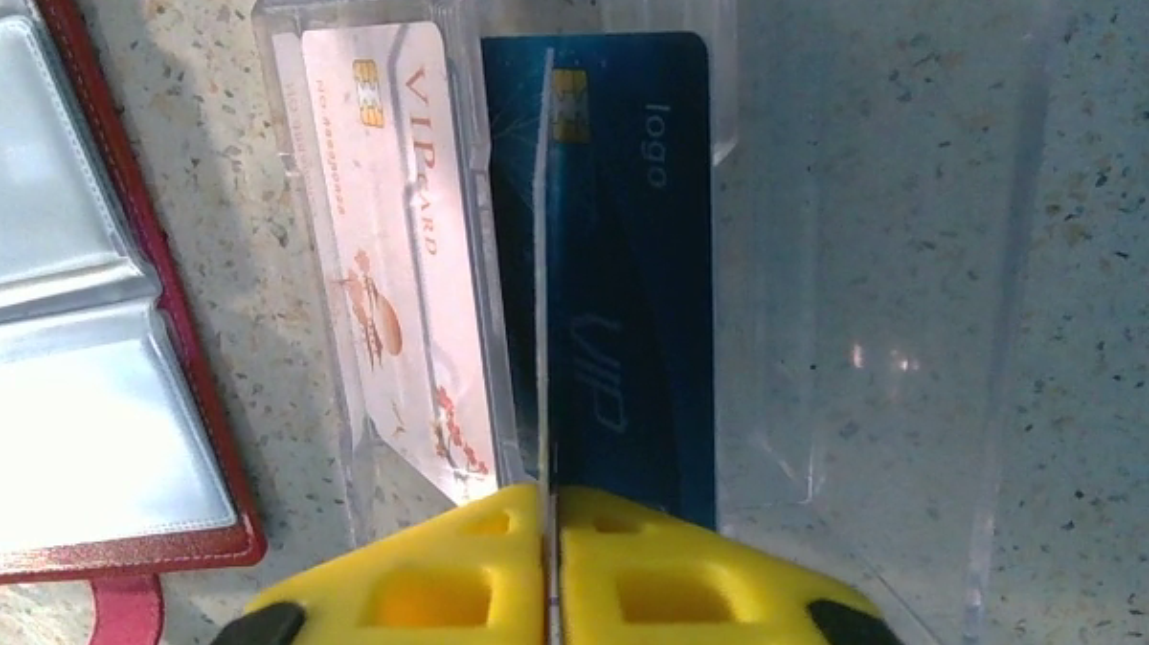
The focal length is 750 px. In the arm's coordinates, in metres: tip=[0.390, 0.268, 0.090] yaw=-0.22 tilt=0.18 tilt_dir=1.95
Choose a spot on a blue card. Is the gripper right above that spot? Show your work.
Blue card: at (632, 274)
Spot straight below the gripper: (565, 410)
Gap right in the picture ≈ 0.010 m
Gap up in the picture ≈ 0.024 m
Picture right, in the arm's axes = (cos(yaw), sin(yaw)) = (cos(-0.22), sin(-0.22)) = (0.976, -0.218)
Picture up, in the arm's axes = (-sin(yaw), cos(yaw)) = (0.218, 0.976)
Move = gap right × picture right + gap up × picture up = 0.010 × (0.976, -0.218) + 0.024 × (0.218, 0.976) = (0.015, 0.021) m
Goal = tip + move = (0.390, 0.268) + (0.015, 0.021) = (0.405, 0.289) m
Distance to move = √(0.015² + 0.021²) = 0.026 m
Lined up (within 0.02 m)? 0.026 ≥ 0.02, so no
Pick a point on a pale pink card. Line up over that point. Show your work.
Pale pink card: at (393, 274)
Spot straight below the gripper: (565, 410)
Gap right in the picture ≈ -0.033 m
Gap up in the picture ≈ 0.014 m
Picture right, in the arm's axes = (cos(yaw), sin(yaw)) = (cos(-0.22), sin(-0.22)) = (0.976, -0.218)
Picture up, in the arm's axes = (-sin(yaw), cos(yaw)) = (0.218, 0.976)
Move = gap right × picture right + gap up × picture up = -0.033 × (0.976, -0.218) + 0.014 × (0.218, 0.976) = (-0.029, 0.021) m
Goal = tip + move = (0.390, 0.268) + (-0.029, 0.021) = (0.361, 0.289) m
Distance to move = √((-0.029)² + 0.021²) = 0.036 m
Lined up before the move (within 0.02 m)? 0.036 ≥ 0.02, so no
